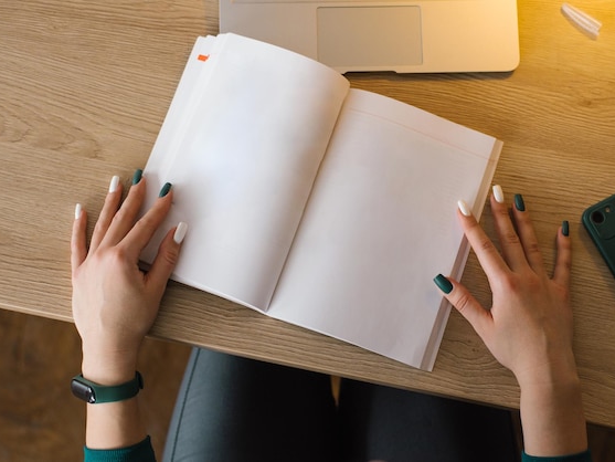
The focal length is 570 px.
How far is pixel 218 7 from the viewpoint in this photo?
2.41ft

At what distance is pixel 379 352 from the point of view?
64 cm

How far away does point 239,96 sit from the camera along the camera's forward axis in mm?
654

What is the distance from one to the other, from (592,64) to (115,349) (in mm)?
684

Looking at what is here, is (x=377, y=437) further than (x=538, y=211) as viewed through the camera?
Yes

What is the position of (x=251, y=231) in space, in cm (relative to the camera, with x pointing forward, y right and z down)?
(63, -6, 0)

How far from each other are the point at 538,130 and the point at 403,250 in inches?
9.4

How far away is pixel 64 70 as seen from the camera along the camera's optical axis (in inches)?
28.1

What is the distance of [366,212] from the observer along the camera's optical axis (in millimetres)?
651

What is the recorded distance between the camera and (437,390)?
0.64 metres

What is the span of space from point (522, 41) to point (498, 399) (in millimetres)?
454

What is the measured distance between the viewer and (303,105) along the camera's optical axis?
0.65 meters

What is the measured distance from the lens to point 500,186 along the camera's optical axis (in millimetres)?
690

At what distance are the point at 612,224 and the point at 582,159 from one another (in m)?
0.09

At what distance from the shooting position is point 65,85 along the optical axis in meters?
0.71

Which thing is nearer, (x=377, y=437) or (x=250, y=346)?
(x=250, y=346)

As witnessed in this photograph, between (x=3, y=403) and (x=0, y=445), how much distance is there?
8cm

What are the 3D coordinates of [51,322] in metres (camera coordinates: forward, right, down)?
(1.19, -0.54, 0.19)

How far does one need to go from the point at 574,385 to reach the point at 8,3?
826 mm

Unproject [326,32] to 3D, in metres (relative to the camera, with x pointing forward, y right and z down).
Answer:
(0.71, 0.02, -0.25)

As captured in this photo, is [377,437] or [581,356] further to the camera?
[377,437]
